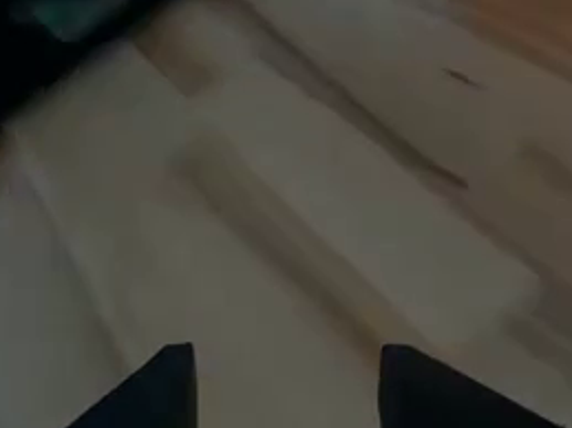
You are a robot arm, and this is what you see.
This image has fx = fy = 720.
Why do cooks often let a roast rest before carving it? Resting helps the meat hold on to its juices when it is cut.
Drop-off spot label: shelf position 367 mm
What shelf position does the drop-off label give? The label gives a shelf position of 367 mm.
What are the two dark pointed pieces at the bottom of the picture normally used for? They look like gripper fingers, which are used for grasping and holding things.
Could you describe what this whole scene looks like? The view is dim and blurry, and mostly filled by a pale wooden surface with brown streaks running diagonally. Two dark gripper fingers poke in at the bottom, and a dark shape with a hint of teal sits in the top left corner.
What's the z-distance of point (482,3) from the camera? Approx. 13.6 inches
